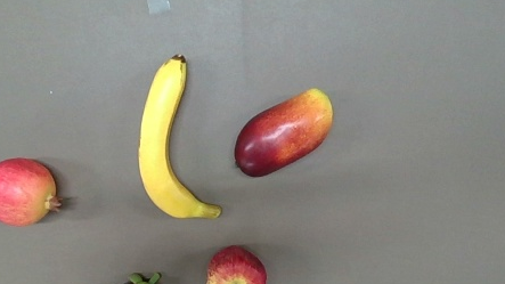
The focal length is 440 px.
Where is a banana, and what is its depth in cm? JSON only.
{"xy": [167, 191], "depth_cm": 50.5}
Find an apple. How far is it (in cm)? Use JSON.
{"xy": [237, 275], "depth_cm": 51.0}
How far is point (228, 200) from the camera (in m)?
0.542
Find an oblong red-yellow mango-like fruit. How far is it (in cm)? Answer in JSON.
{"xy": [285, 132], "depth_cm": 46.7}
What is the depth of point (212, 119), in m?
0.519
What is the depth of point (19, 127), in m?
0.527
